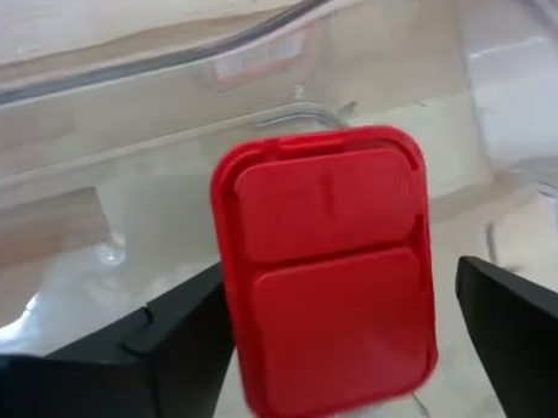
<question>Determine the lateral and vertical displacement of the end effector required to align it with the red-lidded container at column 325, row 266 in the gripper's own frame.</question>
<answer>Left by 0.9 cm and up by 1.4 cm.</answer>
